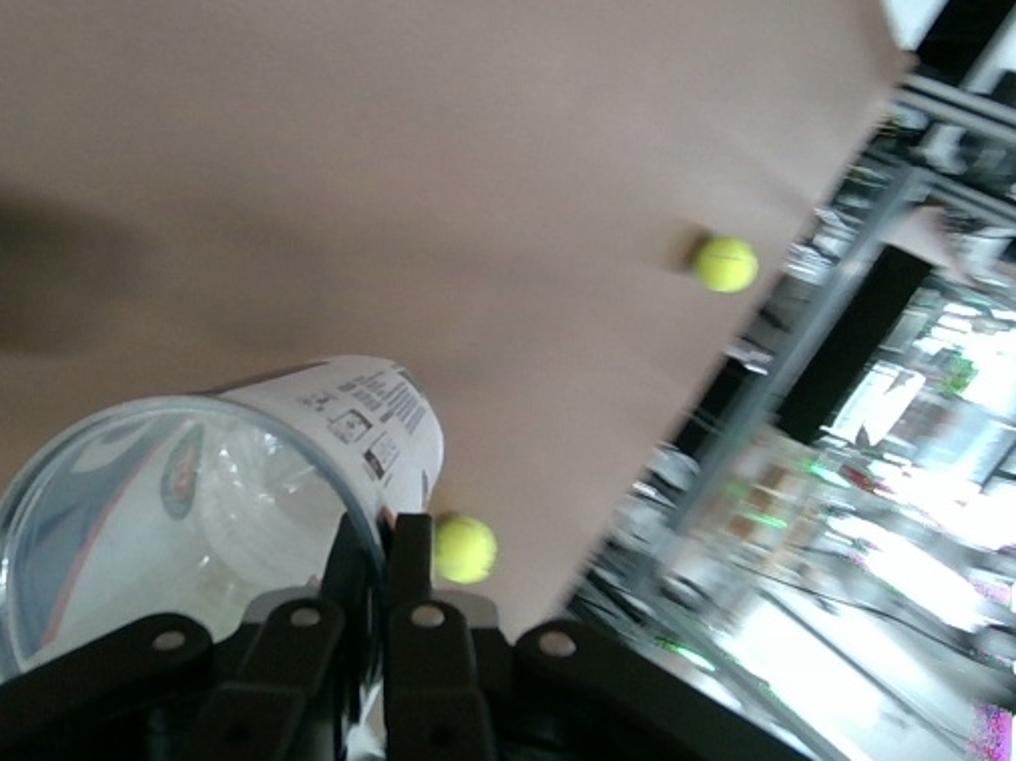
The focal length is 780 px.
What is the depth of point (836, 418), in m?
1.796
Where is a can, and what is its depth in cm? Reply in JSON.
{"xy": [183, 502], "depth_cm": 20.6}
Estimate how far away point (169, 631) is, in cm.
11.4
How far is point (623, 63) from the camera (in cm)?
62.0
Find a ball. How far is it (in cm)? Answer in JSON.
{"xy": [723, 266], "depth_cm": 92.9}
